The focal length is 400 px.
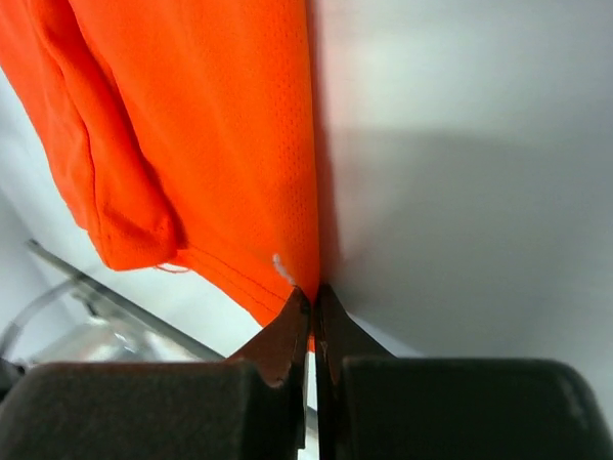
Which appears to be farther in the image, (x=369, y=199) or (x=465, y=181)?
(x=369, y=199)

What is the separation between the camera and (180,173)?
17.2 centimetres

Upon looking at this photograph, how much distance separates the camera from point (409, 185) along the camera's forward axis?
0.360 feet

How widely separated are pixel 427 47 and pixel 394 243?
0.187 feet

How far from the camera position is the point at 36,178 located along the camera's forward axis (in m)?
0.391

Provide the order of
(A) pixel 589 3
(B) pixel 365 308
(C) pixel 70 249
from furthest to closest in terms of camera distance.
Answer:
1. (C) pixel 70 249
2. (B) pixel 365 308
3. (A) pixel 589 3

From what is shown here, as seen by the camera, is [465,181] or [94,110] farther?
[94,110]

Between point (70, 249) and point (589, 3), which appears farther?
point (70, 249)

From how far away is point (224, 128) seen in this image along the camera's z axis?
5.44 inches

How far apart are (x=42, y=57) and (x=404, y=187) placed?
0.182m

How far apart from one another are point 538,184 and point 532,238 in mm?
14

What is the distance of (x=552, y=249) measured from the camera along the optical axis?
0.092 metres

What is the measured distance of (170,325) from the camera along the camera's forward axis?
1.122 feet

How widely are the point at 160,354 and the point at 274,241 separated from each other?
0.910ft

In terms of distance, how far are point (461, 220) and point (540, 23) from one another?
48 mm

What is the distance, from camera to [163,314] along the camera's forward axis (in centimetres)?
33.7

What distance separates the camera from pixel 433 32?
85 mm

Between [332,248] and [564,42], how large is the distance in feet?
0.294

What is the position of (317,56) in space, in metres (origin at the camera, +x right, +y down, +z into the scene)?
(0.003, -0.046, 0.107)

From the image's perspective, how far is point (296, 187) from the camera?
0.423 ft

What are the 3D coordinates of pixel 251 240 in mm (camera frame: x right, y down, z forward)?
(-22, 4, 161)

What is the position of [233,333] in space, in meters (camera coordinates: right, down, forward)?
(-0.046, 0.065, 0.256)

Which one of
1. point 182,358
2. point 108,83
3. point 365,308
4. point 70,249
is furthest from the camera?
point 70,249
